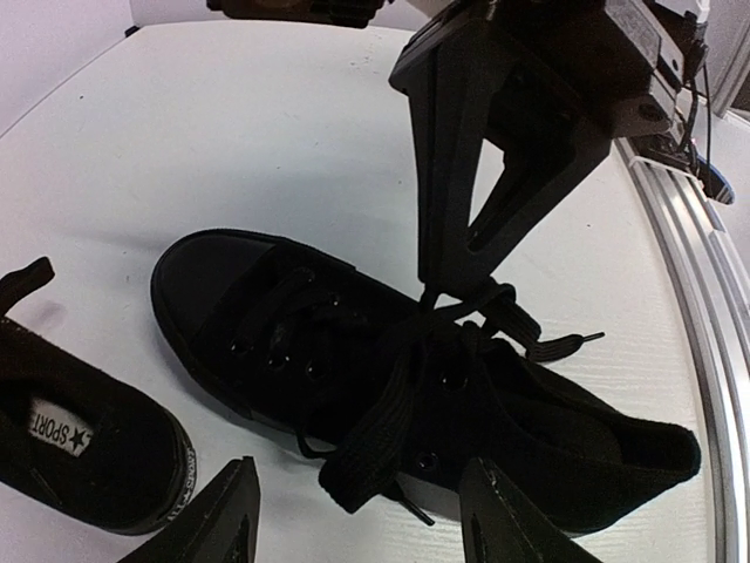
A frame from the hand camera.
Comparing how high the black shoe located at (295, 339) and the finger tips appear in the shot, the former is higher.
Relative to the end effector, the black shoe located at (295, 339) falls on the left.
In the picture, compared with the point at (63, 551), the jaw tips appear higher.
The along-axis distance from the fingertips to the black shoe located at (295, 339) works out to 6.3 cm.
